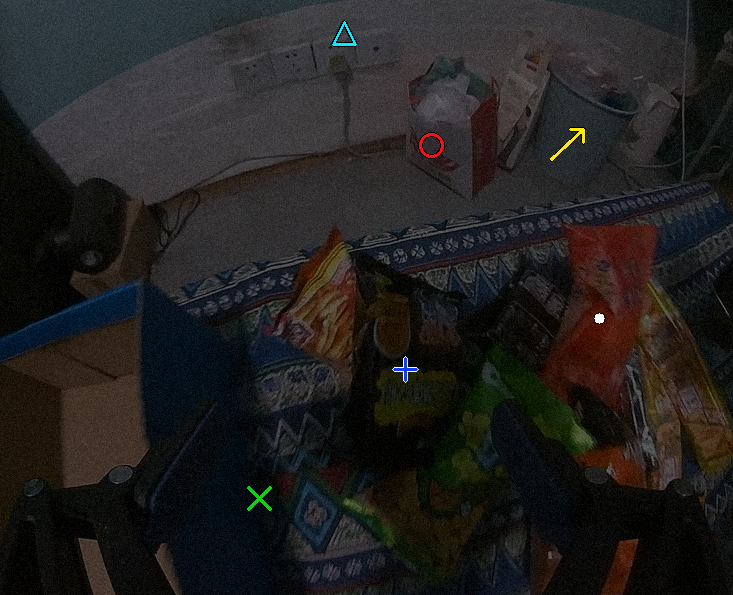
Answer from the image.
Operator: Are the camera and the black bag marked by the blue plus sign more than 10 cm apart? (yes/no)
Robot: yes
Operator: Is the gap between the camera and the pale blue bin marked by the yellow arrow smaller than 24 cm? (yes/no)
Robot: no
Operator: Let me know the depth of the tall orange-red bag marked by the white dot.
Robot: 16.7 cm
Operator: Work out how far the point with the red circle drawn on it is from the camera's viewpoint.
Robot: 62.8 cm
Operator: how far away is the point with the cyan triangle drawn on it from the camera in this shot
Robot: 55.2 cm
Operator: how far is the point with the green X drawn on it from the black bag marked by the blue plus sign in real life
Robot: 13.5 cm
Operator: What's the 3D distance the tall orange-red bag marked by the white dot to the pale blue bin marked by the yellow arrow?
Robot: 68.5 cm
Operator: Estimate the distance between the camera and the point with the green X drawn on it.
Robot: 19.8 cm
